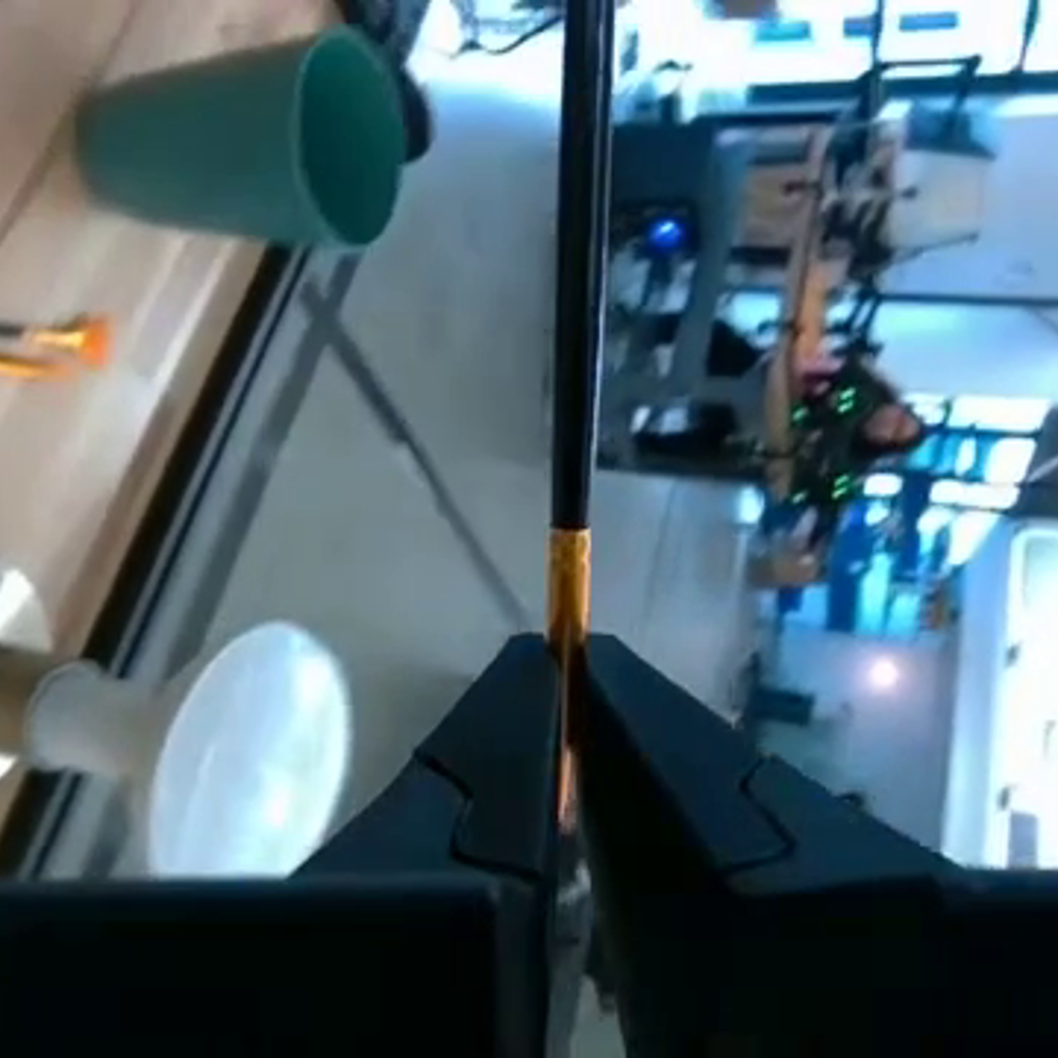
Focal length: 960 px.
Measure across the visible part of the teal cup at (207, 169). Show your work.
Real size ≈ 13.6 cm
Opposite edges: (99, 196), (402, 123)
Size in the image = √((402 − 99)² + (196 − 123)²) = 312 px
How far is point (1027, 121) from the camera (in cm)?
393.8
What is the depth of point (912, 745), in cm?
430.0
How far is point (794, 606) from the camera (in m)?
4.533
